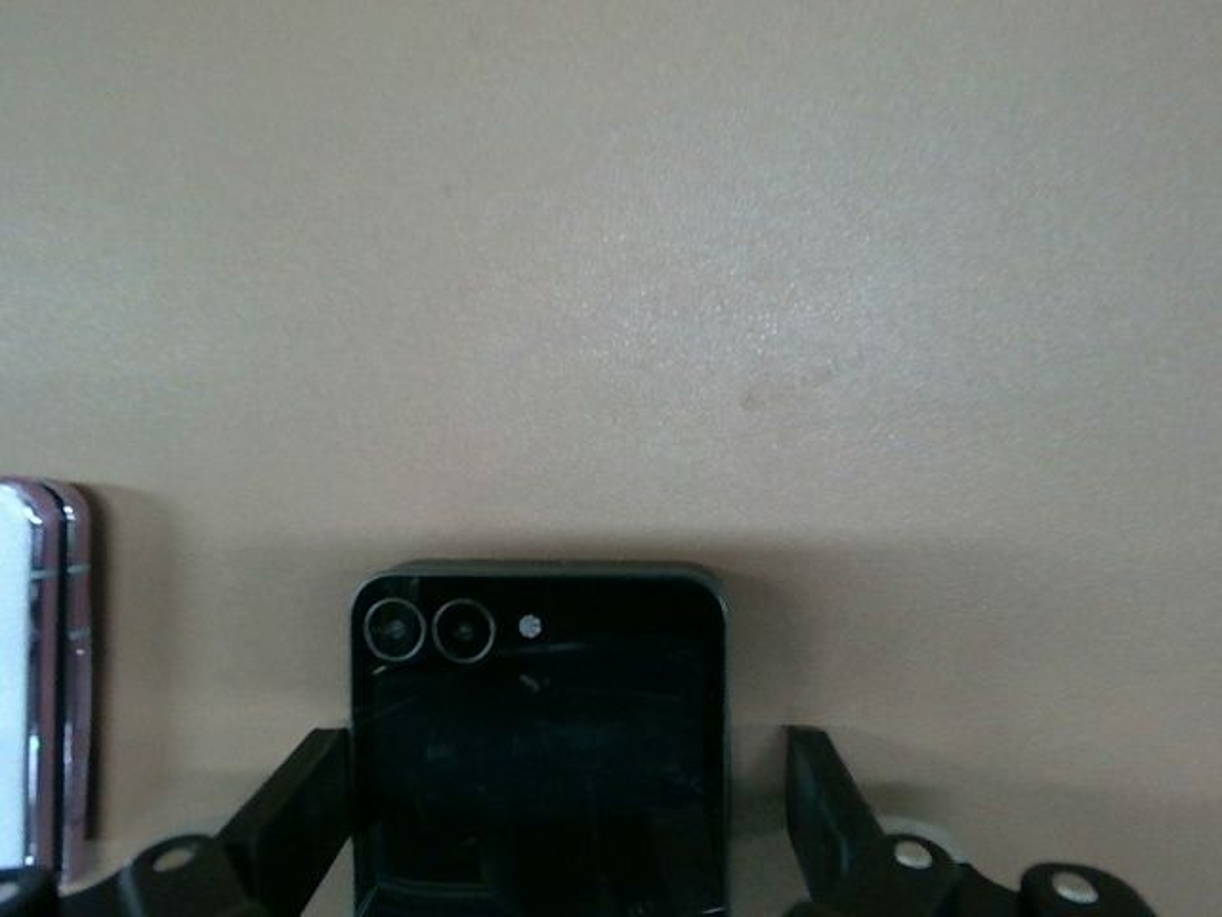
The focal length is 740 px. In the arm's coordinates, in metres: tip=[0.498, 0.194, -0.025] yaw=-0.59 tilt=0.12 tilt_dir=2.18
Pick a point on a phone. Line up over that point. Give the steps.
Phone: pixel (541, 702)
Spot straight below the gripper: (570, 746)
Gap right in the image ≈ 0.001 m
Gap up in the image ≈ 0.022 m
Image right, in the arm's axes = (cos(yaw), sin(yaw)) = (cos(-0.59), sin(-0.59)) = (0.831, -0.556)
Image up, in the arm's axes = (-sin(yaw), cos(yaw)) = (0.556, 0.831)
Move = gap right · image right + gap up · image up = 0.001 · (0.831, -0.556) + 0.022 · (0.556, 0.831) = (0.013, 0.018) m
Target = tip + move = (0.498, 0.194) + (0.013, 0.018) = (0.511, 0.212) m
Length of the move = √(0.013² + 0.018²) = 0.022 m
Lined up before the move (within 0.02 m)? 0.022 ≥ 0.02, so no
